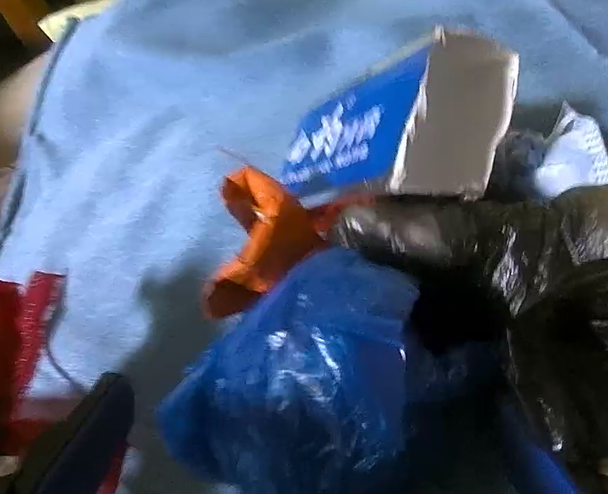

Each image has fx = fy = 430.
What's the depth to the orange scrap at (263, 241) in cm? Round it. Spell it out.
twelve centimetres
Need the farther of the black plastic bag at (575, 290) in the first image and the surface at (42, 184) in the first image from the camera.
the surface at (42, 184) in the first image
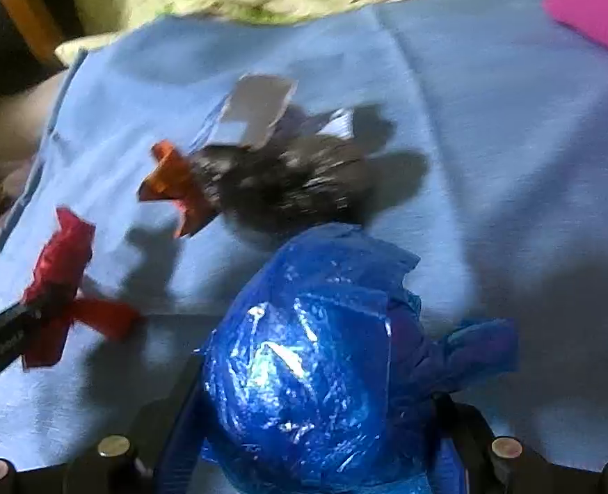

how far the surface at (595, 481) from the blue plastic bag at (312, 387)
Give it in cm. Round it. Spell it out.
six centimetres
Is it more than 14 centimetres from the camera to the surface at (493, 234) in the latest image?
yes
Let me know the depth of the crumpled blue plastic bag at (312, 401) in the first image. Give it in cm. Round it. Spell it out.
eight centimetres
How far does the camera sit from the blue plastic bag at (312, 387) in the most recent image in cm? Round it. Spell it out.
eight centimetres
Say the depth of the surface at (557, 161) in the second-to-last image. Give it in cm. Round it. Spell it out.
thirteen centimetres
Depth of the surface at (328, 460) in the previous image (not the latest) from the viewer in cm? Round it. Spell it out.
eight centimetres
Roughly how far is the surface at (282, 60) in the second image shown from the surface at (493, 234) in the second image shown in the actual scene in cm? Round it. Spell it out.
thirty-six centimetres
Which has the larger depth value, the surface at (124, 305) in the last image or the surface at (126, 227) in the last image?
the surface at (126, 227) in the last image
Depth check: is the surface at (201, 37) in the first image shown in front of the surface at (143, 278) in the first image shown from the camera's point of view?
no
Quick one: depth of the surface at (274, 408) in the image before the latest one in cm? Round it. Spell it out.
eight centimetres
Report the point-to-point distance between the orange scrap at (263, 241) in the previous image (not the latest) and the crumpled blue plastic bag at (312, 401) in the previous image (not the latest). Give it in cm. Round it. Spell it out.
five centimetres
